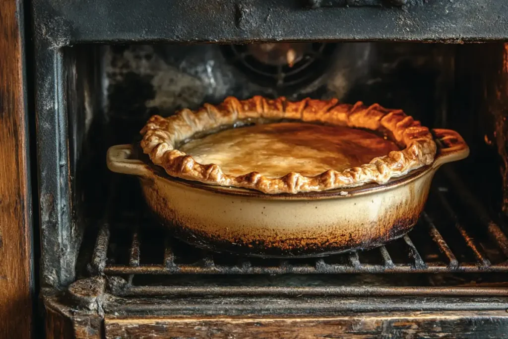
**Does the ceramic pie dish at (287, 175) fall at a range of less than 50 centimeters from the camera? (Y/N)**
N

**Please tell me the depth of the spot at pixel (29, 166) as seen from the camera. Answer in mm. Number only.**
842

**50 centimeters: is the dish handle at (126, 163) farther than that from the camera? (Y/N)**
Y

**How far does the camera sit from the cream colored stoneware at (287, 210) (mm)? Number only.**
854

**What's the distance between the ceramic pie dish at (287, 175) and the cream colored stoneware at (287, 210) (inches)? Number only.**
1.2

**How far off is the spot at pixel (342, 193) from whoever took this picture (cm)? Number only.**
84.6

